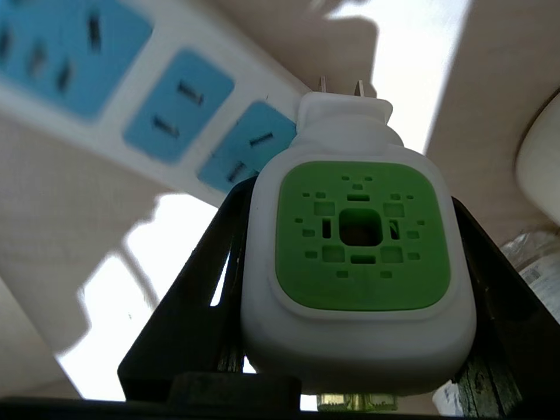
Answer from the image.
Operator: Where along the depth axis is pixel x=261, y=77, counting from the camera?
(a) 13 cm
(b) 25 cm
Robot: a
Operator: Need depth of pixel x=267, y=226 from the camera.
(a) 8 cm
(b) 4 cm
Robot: a
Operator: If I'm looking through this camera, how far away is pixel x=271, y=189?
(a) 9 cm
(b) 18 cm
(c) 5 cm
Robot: a
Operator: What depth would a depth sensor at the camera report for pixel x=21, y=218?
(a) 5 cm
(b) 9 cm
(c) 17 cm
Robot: c
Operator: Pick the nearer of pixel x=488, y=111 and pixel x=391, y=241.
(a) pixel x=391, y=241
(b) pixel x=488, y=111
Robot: a
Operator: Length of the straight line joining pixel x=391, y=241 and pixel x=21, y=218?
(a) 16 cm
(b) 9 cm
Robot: a
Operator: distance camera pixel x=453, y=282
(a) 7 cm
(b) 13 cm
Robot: a
